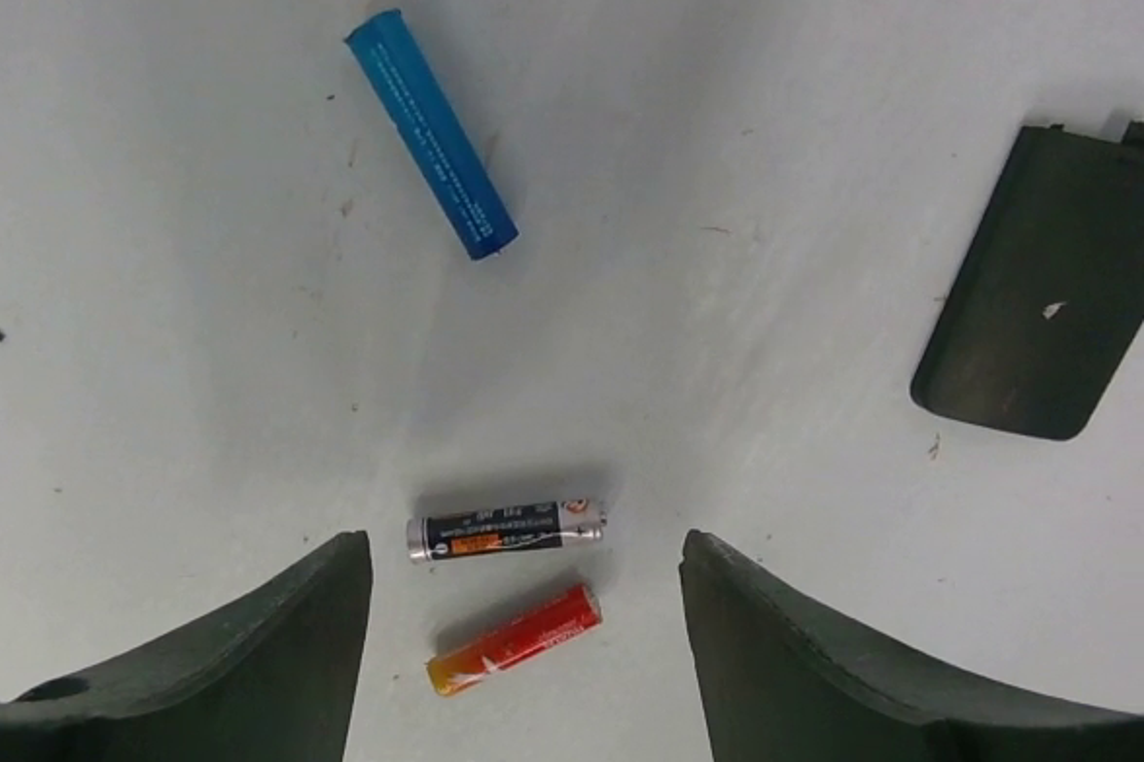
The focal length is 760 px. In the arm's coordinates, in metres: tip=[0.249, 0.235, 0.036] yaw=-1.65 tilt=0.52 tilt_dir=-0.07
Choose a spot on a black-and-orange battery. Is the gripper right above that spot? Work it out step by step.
Black-and-orange battery: at (553, 523)
Going straight down, the gripper lands at: (525, 509)
Gap right in the picture ≈ 0.006 m
Gap up in the picture ≈ -0.004 m
Picture right, in the arm's axes = (cos(yaw), sin(yaw)) = (cos(-1.65), sin(-1.65)) = (-0.079, -0.997)
Picture up, in the arm's axes = (-sin(yaw), cos(yaw)) = (0.997, -0.079)
Move = gap right × picture right + gap up × picture up = 0.006 × (-0.079, -0.997) + (-0.004) × (0.997, -0.079) = (-0.004, -0.006) m
Target = tip + move = (0.249, 0.235) + (-0.004, -0.006) = (0.245, 0.229) m
Length of the move = √((-0.004)² + (-0.006)²) = 0.007 m
Lined up (within 0.02 m)? 0.007 < 0.02, so yes
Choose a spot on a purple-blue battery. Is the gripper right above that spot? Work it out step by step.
Purple-blue battery: at (386, 47)
Going straight down, the gripper lands at: (525, 509)
Gap right in the picture ≈ -0.022 m
Gap up in the picture ≈ 0.089 m
Picture right, in the arm's axes = (cos(yaw), sin(yaw)) = (cos(-1.65), sin(-1.65)) = (-0.079, -0.997)
Picture up, in the arm's axes = (-sin(yaw), cos(yaw)) = (0.997, -0.079)
Move = gap right × picture right + gap up × picture up = -0.022 × (-0.079, -0.997) + 0.089 × (0.997, -0.079) = (0.090, 0.015) m
Target = tip + move = (0.249, 0.235) + (0.090, 0.015) = (0.339, 0.250) m
Length of the move = √(0.090² + 0.015²) = 0.091 m
Lined up (within 0.02 m)? 0.091 ≥ 0.02, so no
